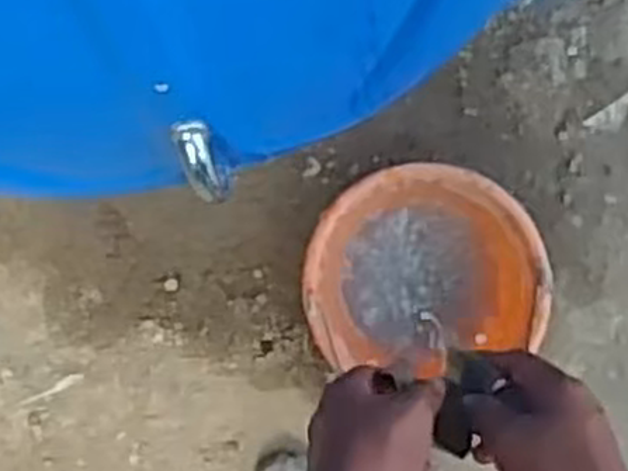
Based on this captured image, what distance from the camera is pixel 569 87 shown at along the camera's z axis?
3.992 ft

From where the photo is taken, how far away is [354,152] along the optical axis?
1217 mm

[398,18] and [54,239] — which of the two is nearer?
[398,18]

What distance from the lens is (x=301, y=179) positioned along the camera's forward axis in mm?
1207

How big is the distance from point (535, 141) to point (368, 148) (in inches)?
7.31

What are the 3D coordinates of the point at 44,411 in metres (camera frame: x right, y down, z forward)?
(-0.317, 0.207, 1.243)

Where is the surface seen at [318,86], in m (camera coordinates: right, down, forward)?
(0.003, -0.112, 0.812)

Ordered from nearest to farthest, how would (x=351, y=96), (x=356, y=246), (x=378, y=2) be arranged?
(x=378, y=2), (x=351, y=96), (x=356, y=246)

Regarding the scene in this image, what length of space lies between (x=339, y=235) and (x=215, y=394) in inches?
10.31

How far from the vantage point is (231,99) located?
801 mm

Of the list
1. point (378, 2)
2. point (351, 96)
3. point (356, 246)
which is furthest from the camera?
point (356, 246)

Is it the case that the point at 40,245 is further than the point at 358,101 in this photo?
Yes

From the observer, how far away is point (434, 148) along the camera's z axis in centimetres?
122.7

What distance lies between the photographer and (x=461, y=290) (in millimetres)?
1184

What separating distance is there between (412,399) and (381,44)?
0.986 feet

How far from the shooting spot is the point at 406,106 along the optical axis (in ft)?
3.993

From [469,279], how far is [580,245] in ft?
0.464

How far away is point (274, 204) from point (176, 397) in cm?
25.4

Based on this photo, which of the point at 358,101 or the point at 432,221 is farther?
the point at 432,221

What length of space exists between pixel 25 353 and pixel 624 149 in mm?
719

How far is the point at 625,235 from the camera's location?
1225 millimetres

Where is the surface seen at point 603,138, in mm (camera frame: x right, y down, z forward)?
(319, -107, 1217)

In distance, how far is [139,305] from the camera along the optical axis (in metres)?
1.235
